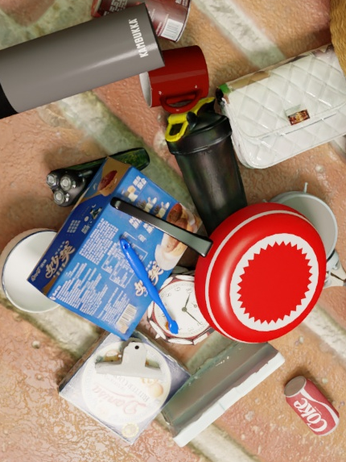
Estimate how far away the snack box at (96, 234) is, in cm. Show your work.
Endpoints: (156, 184), (72, 312)
Real size ~ 21.1 cm
Apparent size = sqrt((156 - 72)**2 + (312 - 184)**2) = 153 px
Focal length ~ 740 px
Distance = focal length * real size / apparent size = 740 * 21.1 / 153 = 102.1 cm
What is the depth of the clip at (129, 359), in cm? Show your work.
Endpoints: (95, 368), (163, 374)
Real size ~ 9.9 cm
Apparent size = sqrt((163 - 95)**2 + (374 - 368)**2) = 68 px
Distance = focal length * real size / apparent size = 740 * 9.9 / 68 = 107.7 cm
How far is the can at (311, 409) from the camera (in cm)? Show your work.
Endpoints: (289, 380), (332, 431)
Real size ~ 10.9 cm
Apparent size = sqrt((332 - 289)**2 + (431 - 380)**2) = 67 px
Distance = focal length * real size / apparent size = 740 * 10.9 / 67 = 120.4 cm
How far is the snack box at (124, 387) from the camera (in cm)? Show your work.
Endpoints: (153, 342), (94, 419)
Real size ~ 14.6 cm
Apparent size = sqrt((153 - 94)**2 + (419 - 342)**2) = 97 px
Distance = focal length * real size / apparent size = 740 * 14.6 / 97 = 111.4 cm
